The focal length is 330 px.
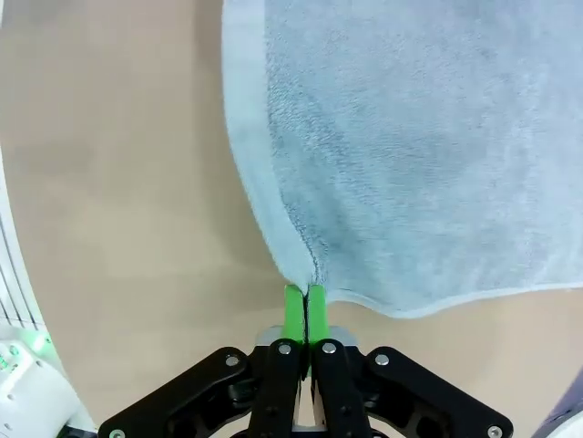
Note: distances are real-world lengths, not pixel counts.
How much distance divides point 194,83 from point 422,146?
120mm

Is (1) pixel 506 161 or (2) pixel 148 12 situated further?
(1) pixel 506 161

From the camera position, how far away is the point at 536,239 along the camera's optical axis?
19.4 cm

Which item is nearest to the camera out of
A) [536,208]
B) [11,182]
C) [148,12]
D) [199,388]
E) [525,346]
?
[199,388]

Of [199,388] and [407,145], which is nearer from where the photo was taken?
[199,388]

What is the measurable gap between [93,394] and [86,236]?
154 millimetres

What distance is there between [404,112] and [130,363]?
9.46 inches

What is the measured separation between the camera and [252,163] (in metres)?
0.15

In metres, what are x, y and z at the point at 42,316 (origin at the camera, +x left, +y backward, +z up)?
(0.185, -0.187, -0.066)

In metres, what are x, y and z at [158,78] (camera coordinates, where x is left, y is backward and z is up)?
(0.065, -0.139, 0.071)

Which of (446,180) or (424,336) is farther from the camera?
(424,336)

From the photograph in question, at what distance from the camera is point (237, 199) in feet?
0.55

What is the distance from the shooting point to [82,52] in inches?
5.03

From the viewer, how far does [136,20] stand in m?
0.13

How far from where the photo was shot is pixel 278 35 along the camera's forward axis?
137 mm

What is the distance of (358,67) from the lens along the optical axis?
145 millimetres

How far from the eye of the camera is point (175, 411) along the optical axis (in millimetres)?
79

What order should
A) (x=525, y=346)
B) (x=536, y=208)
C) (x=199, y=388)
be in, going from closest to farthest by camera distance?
(x=199, y=388)
(x=536, y=208)
(x=525, y=346)

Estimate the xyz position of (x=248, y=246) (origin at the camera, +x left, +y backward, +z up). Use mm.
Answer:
(25, -177, -11)

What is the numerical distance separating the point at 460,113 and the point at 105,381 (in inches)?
12.14

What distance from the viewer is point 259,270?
7.22 inches

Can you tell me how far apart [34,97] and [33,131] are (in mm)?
20

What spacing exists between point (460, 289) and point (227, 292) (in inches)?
6.01
